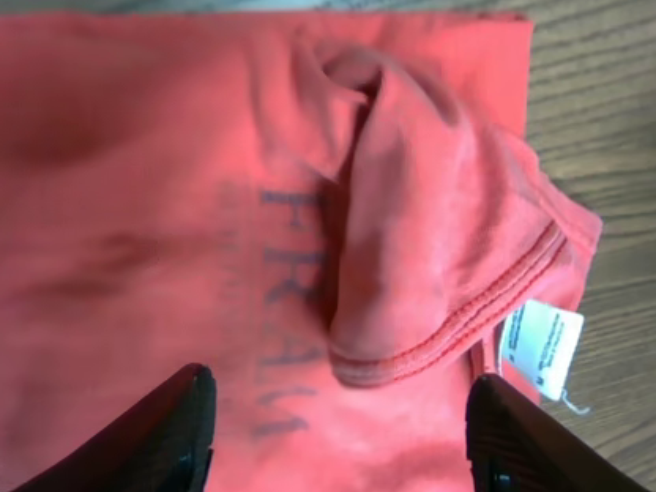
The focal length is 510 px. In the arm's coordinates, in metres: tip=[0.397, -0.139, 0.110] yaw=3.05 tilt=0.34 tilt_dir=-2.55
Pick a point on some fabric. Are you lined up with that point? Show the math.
Fabric: at (246, 196)
Going straight down, the gripper lands at: (269, 236)
Gap right in the image ≈ -0.008 m
Gap up in the image ≈ 0.015 m
Image right, in the arm's axes = (cos(yaw), sin(yaw)) = (cos(3.05), sin(3.05)) = (-0.996, 0.091)
Image up, in the arm's axes = (-sin(yaw), cos(yaw)) = (-0.091, -0.996)
Move = gap right * image right + gap up * image up = -0.008 * (-0.996, 0.091) + 0.015 * (-0.091, -0.996) = (0.007, -0.016) m
Target = tip + move = (0.397, -0.139) + (0.007, -0.016) = (0.404, -0.155) m
Length of the move = sqrt(0.007^2 + (-0.016)^2) = 0.017 m
Lined up (within 0.02 m)? 0.017 < 0.02, so yes
